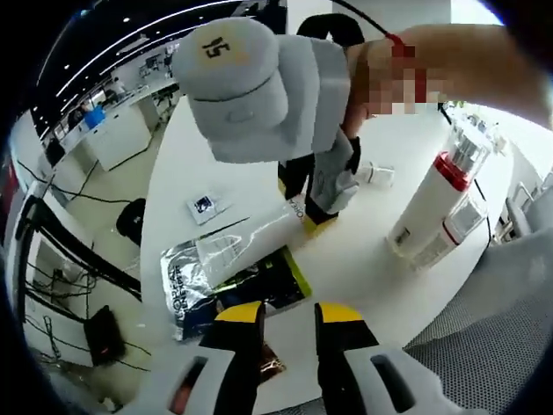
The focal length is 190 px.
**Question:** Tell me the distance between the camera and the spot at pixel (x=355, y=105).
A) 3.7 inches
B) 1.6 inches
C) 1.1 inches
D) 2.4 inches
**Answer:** A) 3.7 inches

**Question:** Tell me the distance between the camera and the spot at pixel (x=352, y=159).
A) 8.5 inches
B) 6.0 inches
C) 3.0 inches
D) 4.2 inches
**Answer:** D) 4.2 inches

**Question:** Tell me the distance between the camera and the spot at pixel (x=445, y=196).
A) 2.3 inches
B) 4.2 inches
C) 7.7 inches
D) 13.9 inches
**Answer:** B) 4.2 inches

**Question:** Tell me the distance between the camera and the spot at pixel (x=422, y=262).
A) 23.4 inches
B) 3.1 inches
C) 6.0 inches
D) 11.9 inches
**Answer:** C) 6.0 inches

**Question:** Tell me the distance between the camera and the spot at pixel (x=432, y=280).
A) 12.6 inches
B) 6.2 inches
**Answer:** B) 6.2 inches

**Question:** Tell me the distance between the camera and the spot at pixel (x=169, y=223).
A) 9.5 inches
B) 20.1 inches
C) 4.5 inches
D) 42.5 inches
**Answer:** A) 9.5 inches

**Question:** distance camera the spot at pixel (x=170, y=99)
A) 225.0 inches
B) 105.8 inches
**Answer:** B) 105.8 inches

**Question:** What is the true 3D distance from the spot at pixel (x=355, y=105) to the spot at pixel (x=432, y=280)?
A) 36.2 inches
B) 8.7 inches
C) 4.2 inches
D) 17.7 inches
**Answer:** B) 8.7 inches

